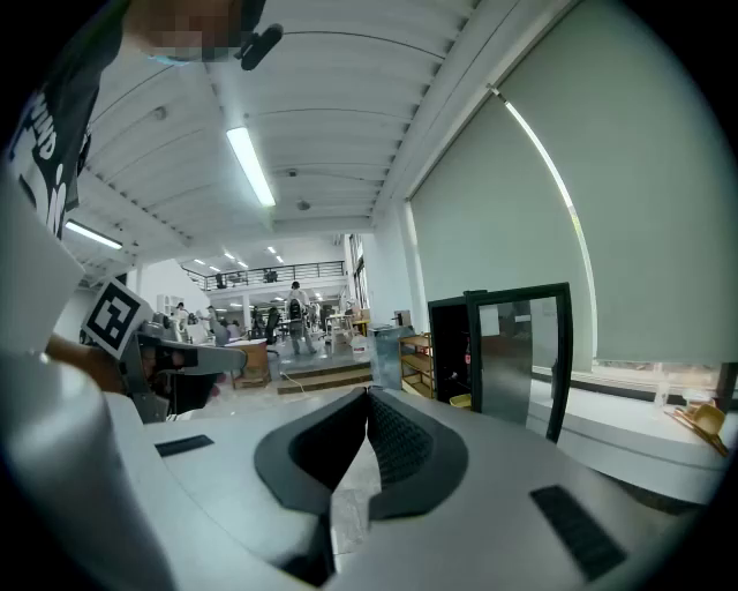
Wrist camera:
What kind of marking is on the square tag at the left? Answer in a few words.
Blocky black and white code
Camera-to-spot at pixel (442, 272) range? Use a full sentence.
The range from the camera to the spot at pixel (442, 272) is 185 cm.
Is the distance from the camera to the spot at pixel (358, 200) greater than the distance to the fridge at (461, 346)? Return a boolean.
True
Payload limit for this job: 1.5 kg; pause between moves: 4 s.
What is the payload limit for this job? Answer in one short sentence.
The payload limit is 1.5 kg.
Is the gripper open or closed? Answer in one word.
Closed
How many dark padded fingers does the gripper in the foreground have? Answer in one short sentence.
The gripper has two dark padded fingers.
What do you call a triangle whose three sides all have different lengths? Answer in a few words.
A scalene triangle
ok so the spot at pixel (438, 271) and the spot at pixel (416, 269), which one is further away from the camera in this shot
Use a full sentence.
Given the spot at pixel (438, 271) and the spot at pixel (416, 269), the farther one from the lens is the spot at pixel (416, 269).
